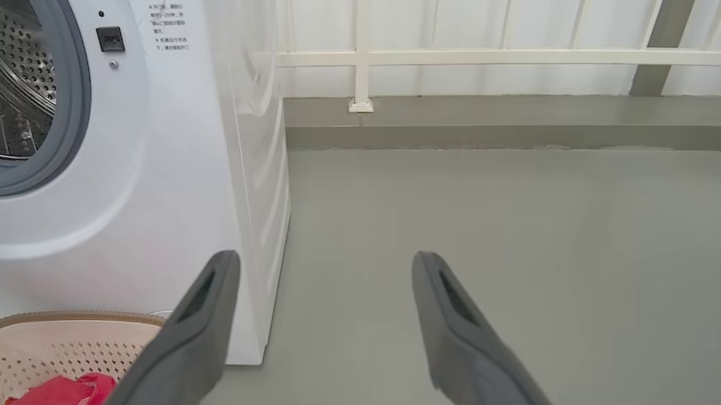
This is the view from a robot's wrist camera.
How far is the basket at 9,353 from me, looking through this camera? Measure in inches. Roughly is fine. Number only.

20

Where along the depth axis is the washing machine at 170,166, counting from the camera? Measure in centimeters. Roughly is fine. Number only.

41

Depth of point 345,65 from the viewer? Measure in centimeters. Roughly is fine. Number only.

117

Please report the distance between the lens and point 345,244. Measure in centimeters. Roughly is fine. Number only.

84

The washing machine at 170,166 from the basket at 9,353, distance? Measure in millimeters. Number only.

349

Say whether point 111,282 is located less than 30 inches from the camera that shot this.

yes

